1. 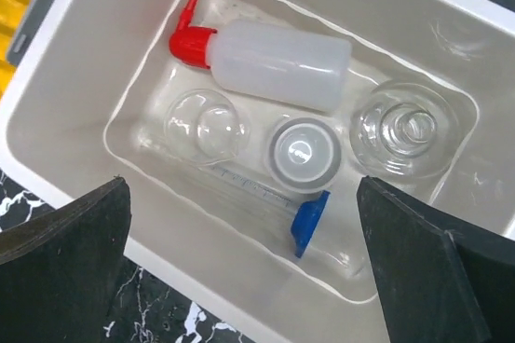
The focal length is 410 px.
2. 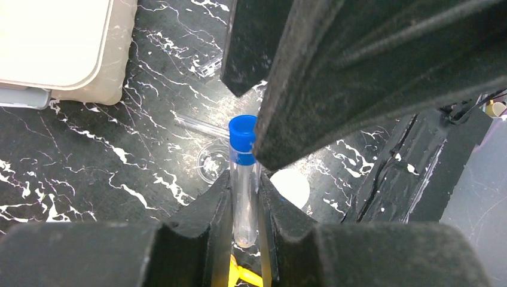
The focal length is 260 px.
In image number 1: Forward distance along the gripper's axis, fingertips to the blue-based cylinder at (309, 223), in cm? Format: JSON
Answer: {"estimate_cm": 6.6}
